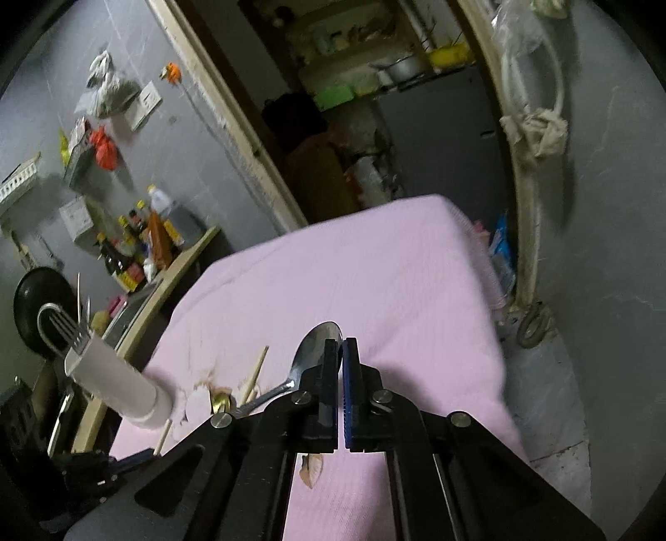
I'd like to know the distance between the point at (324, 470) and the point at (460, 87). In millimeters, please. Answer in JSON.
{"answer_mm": 1099}
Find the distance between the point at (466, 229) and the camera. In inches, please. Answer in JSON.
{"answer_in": 11.5}
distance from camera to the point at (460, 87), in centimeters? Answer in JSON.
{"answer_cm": 65.9}
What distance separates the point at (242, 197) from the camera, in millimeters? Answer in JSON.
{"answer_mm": 700}
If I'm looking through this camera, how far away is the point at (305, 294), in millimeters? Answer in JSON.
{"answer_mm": 281}
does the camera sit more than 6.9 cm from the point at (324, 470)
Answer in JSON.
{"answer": true}
